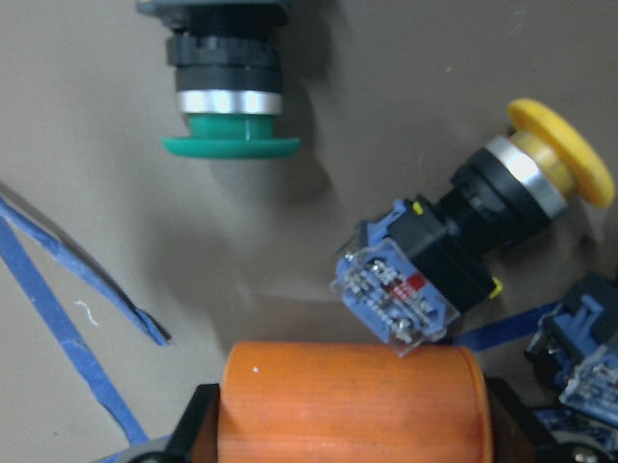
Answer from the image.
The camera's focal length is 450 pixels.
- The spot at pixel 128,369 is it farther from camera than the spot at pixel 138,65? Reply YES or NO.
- YES
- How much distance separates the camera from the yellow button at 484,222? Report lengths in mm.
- Approximately 124 millimeters.
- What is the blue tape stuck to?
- The blue tape is on the greyish-brown surface.
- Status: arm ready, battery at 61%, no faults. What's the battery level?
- 61%
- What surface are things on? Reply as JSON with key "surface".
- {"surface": "plain greyish-brown surface with strips of blue tape"}
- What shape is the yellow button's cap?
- A round, flat disc
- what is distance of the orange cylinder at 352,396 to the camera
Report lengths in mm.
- That's 128 millimeters.
